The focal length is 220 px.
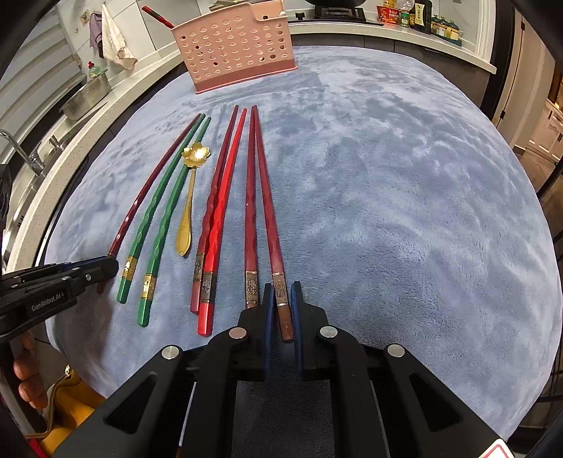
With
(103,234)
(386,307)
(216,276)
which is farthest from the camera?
(103,234)

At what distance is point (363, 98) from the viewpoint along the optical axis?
20.3 cm

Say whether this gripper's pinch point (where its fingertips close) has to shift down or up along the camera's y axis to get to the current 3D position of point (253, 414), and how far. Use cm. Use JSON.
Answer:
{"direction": "down", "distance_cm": 5.9}

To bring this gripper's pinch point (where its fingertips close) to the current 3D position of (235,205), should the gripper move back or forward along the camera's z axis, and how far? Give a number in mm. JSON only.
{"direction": "forward", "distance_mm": 29}

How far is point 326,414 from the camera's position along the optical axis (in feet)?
0.272

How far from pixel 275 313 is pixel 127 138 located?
0.378 metres

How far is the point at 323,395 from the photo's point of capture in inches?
3.49

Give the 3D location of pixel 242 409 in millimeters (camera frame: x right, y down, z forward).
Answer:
(-22, 94, 90)

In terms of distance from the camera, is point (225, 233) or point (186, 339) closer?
point (186, 339)

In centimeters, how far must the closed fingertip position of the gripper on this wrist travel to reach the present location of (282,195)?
7.1

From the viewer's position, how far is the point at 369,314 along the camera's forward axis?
4.16 inches

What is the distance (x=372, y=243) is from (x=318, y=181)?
6.1 cm

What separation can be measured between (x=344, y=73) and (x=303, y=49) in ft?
0.775

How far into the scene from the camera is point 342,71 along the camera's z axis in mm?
254

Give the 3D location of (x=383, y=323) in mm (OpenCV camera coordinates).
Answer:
(54, 46, 102)

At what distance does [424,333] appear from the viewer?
93 mm

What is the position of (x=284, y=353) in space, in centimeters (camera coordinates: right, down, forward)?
(0.1, 6.2, 10.4)

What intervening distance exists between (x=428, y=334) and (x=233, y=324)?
112 millimetres

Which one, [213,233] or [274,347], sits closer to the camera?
[274,347]

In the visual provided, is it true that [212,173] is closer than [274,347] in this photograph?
No

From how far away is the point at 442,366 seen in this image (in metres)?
0.080

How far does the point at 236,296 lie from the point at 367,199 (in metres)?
0.106

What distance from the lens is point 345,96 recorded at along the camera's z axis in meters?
0.209

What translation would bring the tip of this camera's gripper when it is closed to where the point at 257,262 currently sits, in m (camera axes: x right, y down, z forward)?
(-0.017, -0.021, 0.004)

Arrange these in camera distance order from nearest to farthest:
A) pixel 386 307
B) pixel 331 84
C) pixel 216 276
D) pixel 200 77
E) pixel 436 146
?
pixel 386 307 < pixel 216 276 < pixel 436 146 < pixel 331 84 < pixel 200 77

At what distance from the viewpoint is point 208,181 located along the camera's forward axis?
17.8 cm

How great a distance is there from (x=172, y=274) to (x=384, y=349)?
0.139 metres
